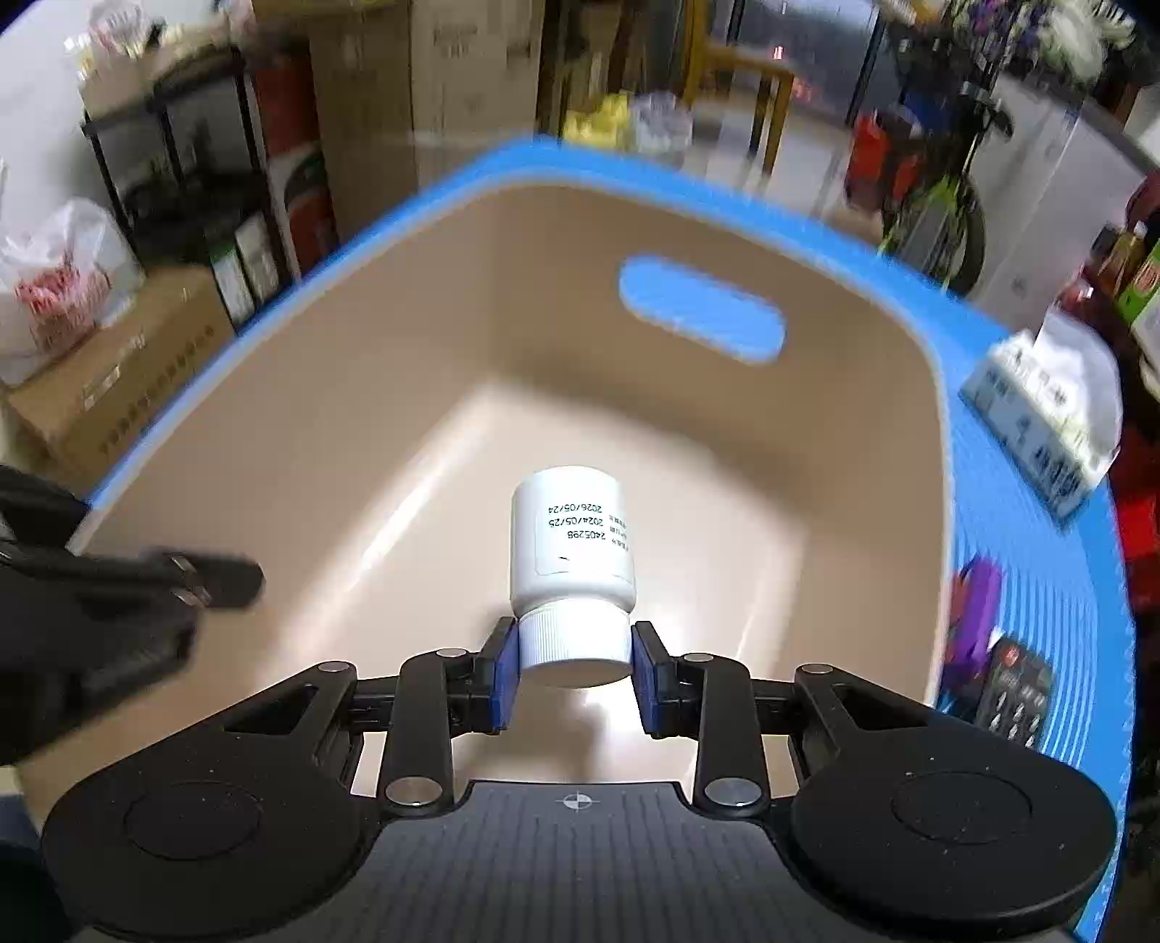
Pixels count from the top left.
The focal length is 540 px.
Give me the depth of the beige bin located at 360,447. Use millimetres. Around 214 mm.
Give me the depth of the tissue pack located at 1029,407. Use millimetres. Around 289 mm.
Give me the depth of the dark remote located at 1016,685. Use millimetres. Around 186 mm.
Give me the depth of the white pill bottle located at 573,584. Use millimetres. Around 131 mm.
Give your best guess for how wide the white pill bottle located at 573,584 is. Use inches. Around 1.2 in across.
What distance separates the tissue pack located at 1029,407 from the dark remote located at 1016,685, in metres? Looks like 0.224 m.
